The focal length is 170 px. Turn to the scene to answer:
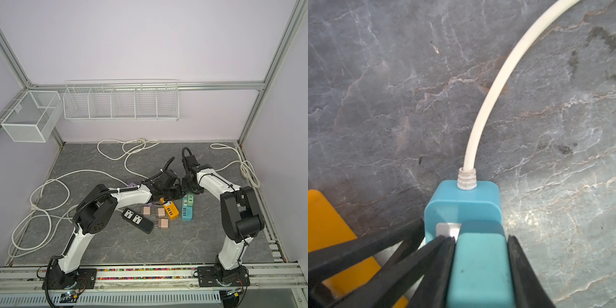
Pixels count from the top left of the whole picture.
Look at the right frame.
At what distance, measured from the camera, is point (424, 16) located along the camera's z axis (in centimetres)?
11.7

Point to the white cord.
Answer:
(484, 106)

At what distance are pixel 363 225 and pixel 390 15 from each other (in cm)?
15.2

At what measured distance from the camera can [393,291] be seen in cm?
8.3

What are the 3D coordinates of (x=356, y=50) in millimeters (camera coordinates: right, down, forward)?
(-73, -68, 128)

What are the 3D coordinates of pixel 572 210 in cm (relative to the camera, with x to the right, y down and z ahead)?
(8.8, 4.2, 13.0)

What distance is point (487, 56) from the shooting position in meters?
0.116

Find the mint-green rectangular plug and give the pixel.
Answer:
(481, 266)

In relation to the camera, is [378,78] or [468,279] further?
[378,78]

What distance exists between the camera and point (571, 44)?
0.351ft

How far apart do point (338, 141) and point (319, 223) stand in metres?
0.059

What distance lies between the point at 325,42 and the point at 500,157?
0.478 feet

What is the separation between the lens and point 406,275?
0.289 feet

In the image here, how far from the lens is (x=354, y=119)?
0.138m

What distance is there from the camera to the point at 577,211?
0.129 meters

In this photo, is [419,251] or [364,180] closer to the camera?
[419,251]

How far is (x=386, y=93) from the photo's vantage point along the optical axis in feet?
0.429

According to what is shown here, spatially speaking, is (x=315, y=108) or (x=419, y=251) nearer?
(x=419, y=251)

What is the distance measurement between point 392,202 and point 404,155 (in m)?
0.038
